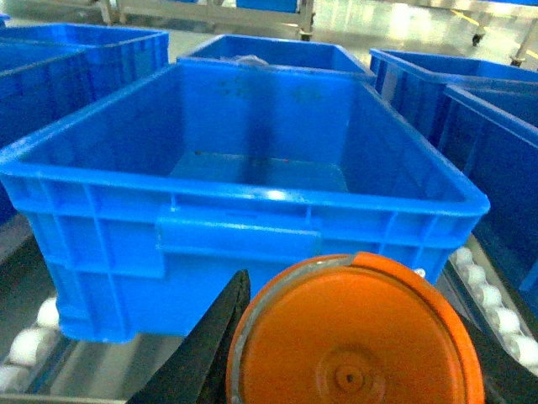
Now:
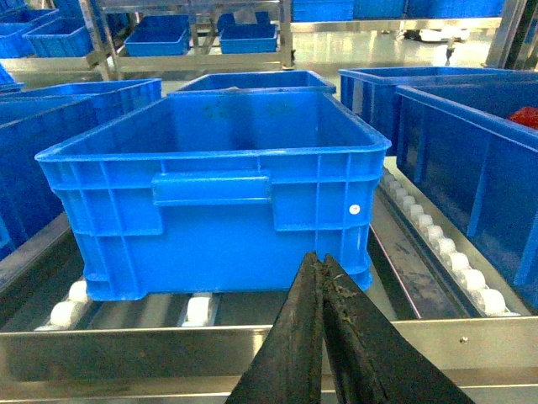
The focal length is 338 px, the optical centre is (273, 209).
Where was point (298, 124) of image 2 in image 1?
[326, 116]
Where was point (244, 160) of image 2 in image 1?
[288, 205]
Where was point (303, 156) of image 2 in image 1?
[372, 208]
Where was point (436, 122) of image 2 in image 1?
[496, 142]
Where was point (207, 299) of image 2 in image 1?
hidden
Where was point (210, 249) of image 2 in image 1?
hidden
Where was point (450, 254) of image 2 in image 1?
[496, 309]
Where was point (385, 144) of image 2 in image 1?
[483, 204]
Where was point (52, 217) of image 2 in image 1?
hidden
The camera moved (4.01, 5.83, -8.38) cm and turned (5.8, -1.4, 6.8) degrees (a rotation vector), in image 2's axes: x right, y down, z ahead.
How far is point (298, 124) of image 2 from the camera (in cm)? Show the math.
In image 1: (326, 116)
Lens distortion: small
With the camera's turn undone = (326, 116) rotated by (-5.8, 1.4, -6.8) degrees = (324, 146)
Shift in x = 324 − 298 = 26 px
Pixels from centre = 324 − 273 = 51 px
Depth = (focal length × move right − pixels from centre × move ahead) / shift = (338 × 4.01 − 51 × (-8.38)) / 26 = (1355.38 − (-427.38)) / 26 = 1782.76 / 26 = 68.6 cm
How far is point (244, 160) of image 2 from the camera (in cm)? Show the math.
In image 1: (288, 205)
Lens distortion: small
With the camera's turn undone = (288, 205) rotated by (-5.8, 1.4, -6.8) degrees = (298, 237)
Shift in y = 237 − 160 = 77 px
Pixels from centre = 237 − 209 = 28 px
Depth = (focal length × move down − pixels from centre × move ahead) / shift = (338 × 5.83 − 28 × (-8.38)) / 77 = (1970.54 − (-234.64)) / 77 = 2205.18 / 77 = 28.6 cm
